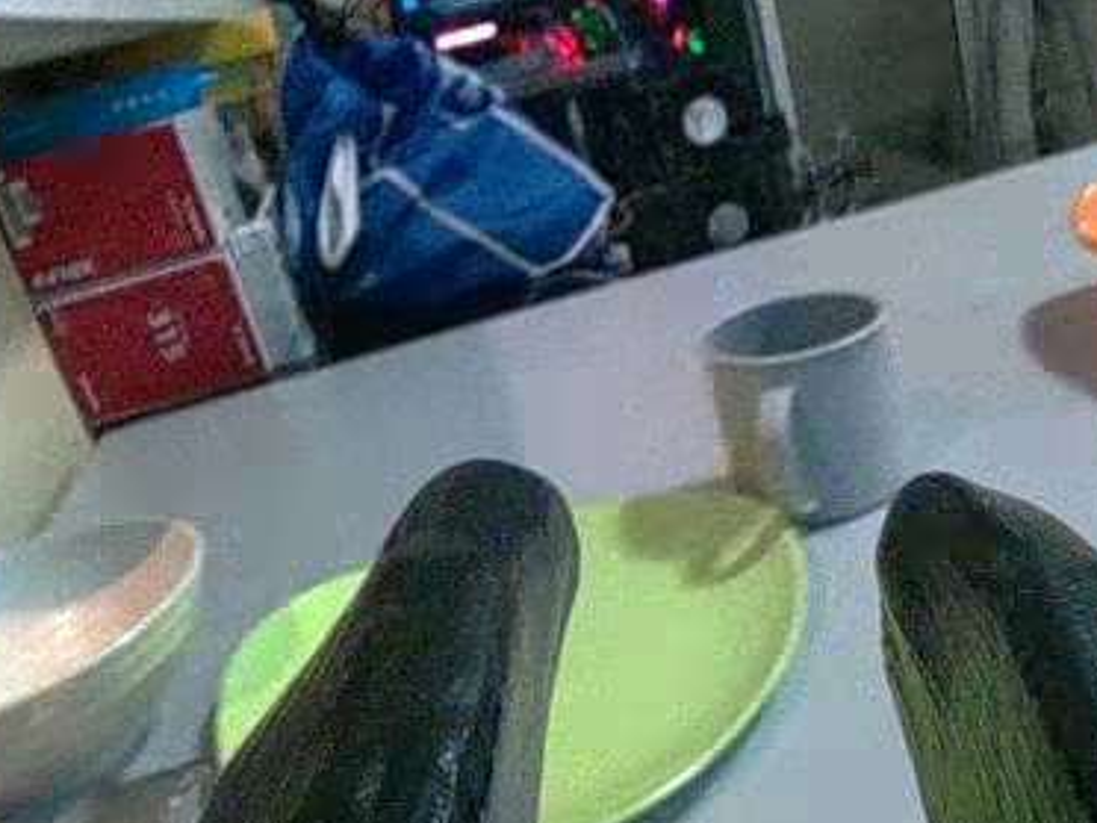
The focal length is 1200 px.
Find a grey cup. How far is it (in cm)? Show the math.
Pixel: (806, 382)
Edge pixels: (722, 431), (897, 389)
Size in pixels = √((897 - 722)² + (431 - 389)²) = 180 px
Real size ≈ 7.3 cm
Depth = focal length × real size / size in pixels = 1200 × 7.3 / 180 = 48.7 cm
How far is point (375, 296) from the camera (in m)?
0.987
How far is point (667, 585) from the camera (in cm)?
47.0
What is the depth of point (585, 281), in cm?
103.2
